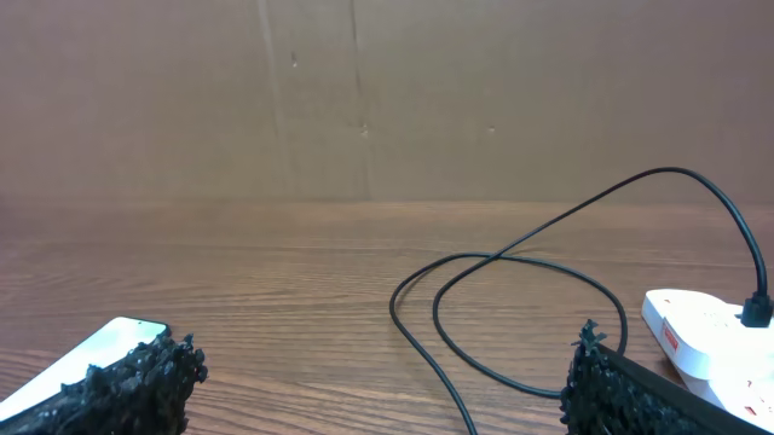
### How far to go forward till I'm level with the white adapter? Tell me briefly.
Approx. 5.0 inches.

### does the gripper need to shift left to line up with the white adapter
No.

